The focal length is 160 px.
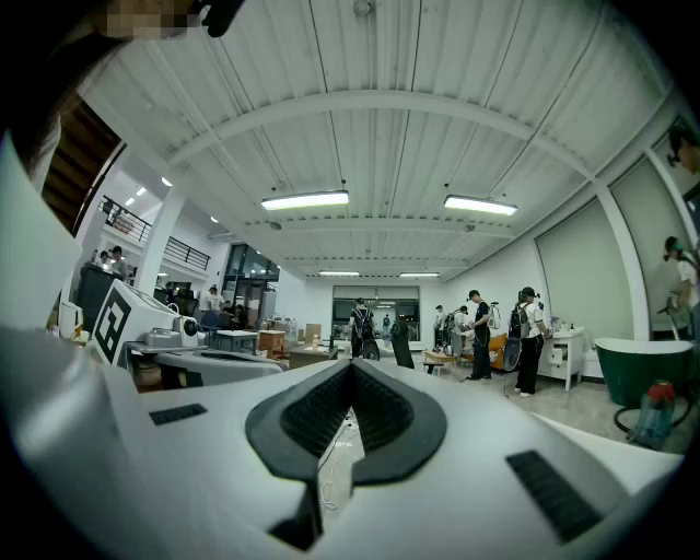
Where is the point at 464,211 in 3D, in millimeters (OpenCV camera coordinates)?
(1929, -1170, 2474)

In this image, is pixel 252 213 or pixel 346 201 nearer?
pixel 346 201

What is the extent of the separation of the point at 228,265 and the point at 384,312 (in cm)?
563.5

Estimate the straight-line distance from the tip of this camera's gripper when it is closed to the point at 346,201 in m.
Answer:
2.21

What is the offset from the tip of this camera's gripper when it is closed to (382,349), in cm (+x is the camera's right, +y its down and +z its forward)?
(91.8, 224.1, 495.3)

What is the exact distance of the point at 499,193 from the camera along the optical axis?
74.05 inches

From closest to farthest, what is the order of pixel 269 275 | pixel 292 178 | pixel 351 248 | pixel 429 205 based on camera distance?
pixel 292 178, pixel 429 205, pixel 351 248, pixel 269 275

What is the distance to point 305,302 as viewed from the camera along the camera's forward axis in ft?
15.99

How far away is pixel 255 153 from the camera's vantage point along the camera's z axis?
1.55 m

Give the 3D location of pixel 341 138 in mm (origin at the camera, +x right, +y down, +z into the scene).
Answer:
(-131, -1503, 1463)

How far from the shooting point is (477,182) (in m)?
1.82

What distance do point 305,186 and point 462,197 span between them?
2149 millimetres

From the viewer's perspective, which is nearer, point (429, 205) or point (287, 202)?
point (287, 202)

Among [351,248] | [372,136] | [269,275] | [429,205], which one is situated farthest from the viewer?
[269,275]

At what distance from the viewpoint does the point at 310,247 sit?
13.932ft

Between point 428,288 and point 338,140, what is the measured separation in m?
4.50

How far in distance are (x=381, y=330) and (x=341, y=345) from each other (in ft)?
4.86

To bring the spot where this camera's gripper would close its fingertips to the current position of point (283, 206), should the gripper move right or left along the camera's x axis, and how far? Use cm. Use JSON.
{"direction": "left", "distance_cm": 96.3}

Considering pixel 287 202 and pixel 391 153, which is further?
pixel 287 202

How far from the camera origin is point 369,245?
13.229ft

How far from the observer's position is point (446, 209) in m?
2.50

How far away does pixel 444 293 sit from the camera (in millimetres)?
4723

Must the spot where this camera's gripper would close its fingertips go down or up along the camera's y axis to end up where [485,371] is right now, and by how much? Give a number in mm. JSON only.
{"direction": "down", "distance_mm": 1681}

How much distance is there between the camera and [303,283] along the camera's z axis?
5040 millimetres

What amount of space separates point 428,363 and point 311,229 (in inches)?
110.53

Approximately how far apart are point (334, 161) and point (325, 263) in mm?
3394

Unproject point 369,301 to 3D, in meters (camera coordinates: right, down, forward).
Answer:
(0.445, 0.675, 4.816)
